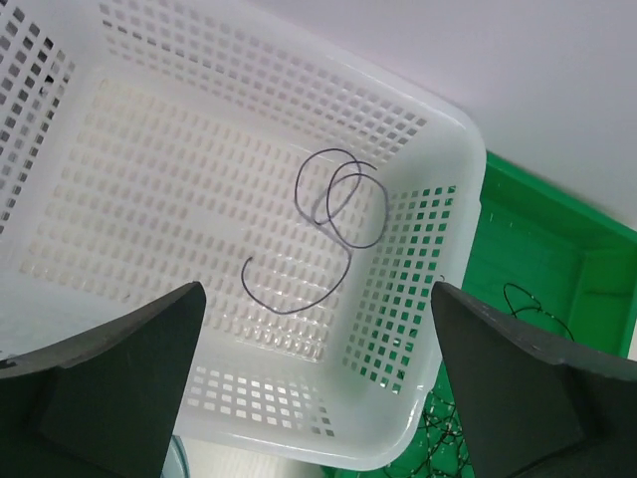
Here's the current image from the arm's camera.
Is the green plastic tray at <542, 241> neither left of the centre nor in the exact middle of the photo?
Yes
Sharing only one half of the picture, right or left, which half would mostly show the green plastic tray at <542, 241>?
Right
